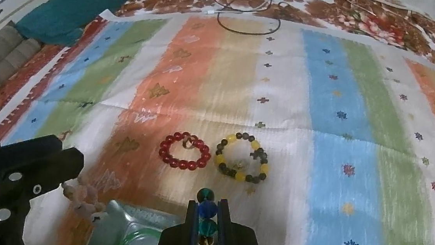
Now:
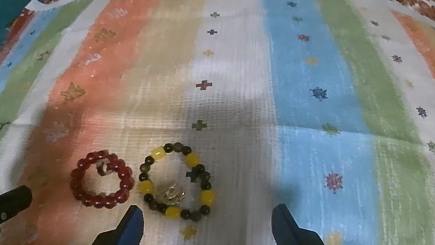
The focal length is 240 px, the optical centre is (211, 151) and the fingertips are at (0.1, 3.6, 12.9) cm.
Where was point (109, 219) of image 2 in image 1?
[189, 178]
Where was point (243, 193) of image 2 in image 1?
[288, 170]
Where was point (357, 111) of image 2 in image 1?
[367, 129]
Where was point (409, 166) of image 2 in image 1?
[404, 170]
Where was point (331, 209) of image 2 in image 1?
[346, 187]
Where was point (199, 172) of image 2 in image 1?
[259, 153]
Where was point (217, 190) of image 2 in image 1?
[270, 166]
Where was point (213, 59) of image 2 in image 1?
[269, 84]
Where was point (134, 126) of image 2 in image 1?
[212, 120]
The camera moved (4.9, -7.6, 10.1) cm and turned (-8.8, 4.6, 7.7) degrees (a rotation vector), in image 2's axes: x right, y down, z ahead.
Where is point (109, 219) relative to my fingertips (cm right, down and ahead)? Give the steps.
In image 1: (189, 178)
Lens distortion: too large to triangulate
Depth ≈ 21.4 cm
Right of the camera ≈ -10.0 cm
Down from the camera ≈ 6.6 cm
From the fingertips = (right, down, depth) - fingertips = (-10.0, 6.6, 21.4) - (0.1, 3.6, 12.9) = (-10.1, 3.0, 8.5) cm
Would closing now pinch that exact spot? no
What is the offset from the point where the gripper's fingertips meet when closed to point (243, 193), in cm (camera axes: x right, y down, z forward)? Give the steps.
In image 1: (288, 170)
Lens distortion: small
With the camera's turn undone = (288, 170) rotated by (8.8, -4.6, -7.7) degrees = (267, 124)
Disparity in y = 124 - 193 = -69 px
Pixels from centre = 124 - 151 = -27 px
Depth = (focal length · move down - pixels from centre · move ahead) / disparity = (240 · (-7.6) - (-27) · 10.1) / (-69) = (-1824 - (-272.7)) / (-69) = -1551.3 / (-69) = 22.5 cm
Right of the camera = (x - centre x) · depth / focal length = (243 - 211) · 22.5 / 240 = 3.0 cm
Down from the camera = (y - centre y) · depth / focal length = (193 - 151) · 22.5 / 240 = 3.9 cm
From the fingertips = (right, down, depth) - fingertips = (3.0, 3.9, 22.5) - (0.1, 3.6, 12.9) = (2.9, 0.3, 9.6) cm
Would closing now pinch that exact spot? no
